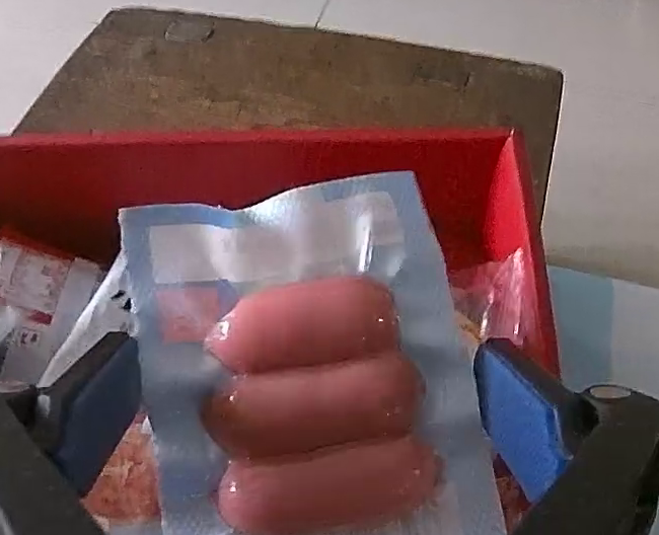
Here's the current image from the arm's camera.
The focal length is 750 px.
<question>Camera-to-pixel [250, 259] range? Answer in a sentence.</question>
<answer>I'd say 5.8 inches.</answer>
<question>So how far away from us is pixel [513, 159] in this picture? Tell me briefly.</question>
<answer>Estimated at 8.9 inches.</answer>
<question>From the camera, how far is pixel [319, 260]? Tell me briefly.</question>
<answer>Around 5.8 inches.</answer>
